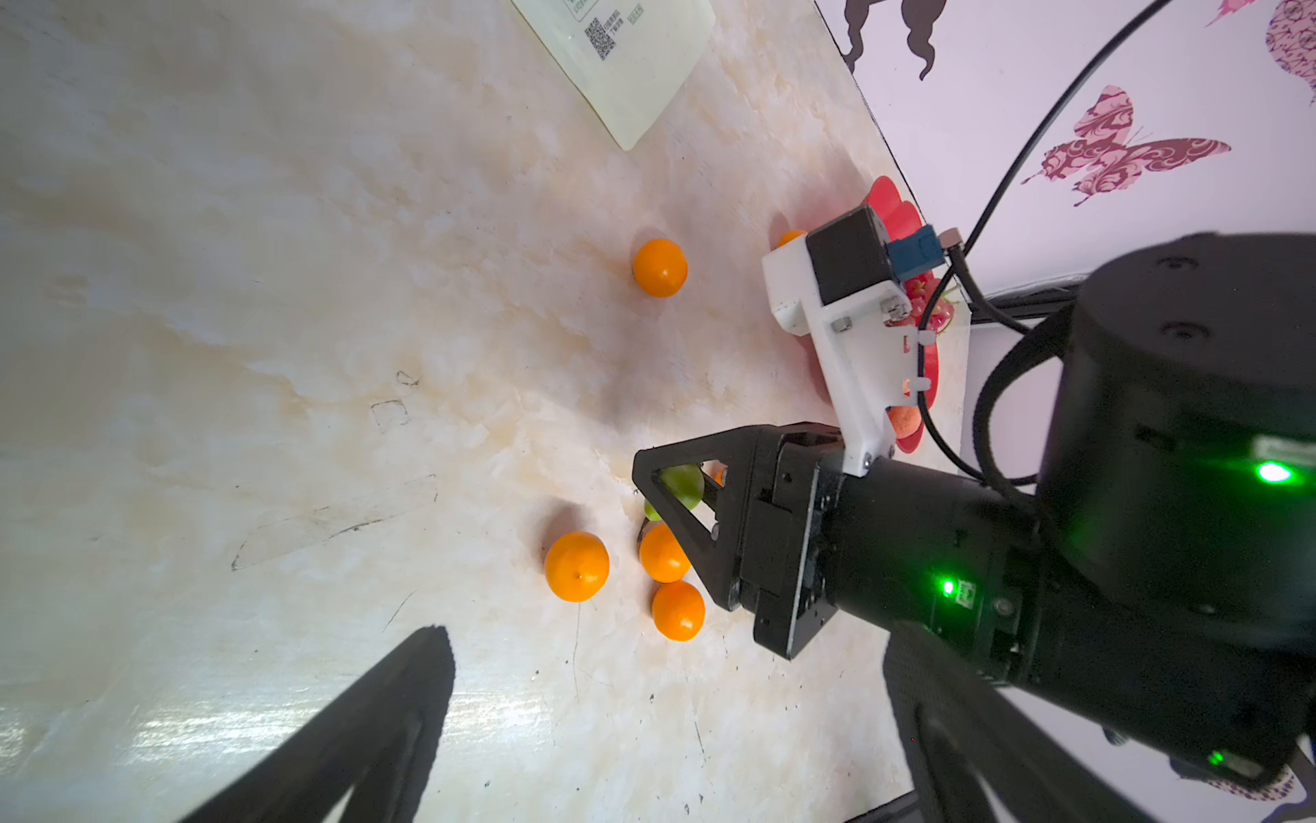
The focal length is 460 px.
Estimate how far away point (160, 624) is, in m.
0.15
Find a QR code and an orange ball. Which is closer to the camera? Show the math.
QR code: at (596, 32), depth ≈ 25.5 cm
Orange ball: at (578, 555), depth ≈ 23.0 cm
Depths: 23.0 < 25.5
Closer: orange ball
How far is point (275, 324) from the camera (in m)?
0.17
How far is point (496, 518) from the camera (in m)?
0.23
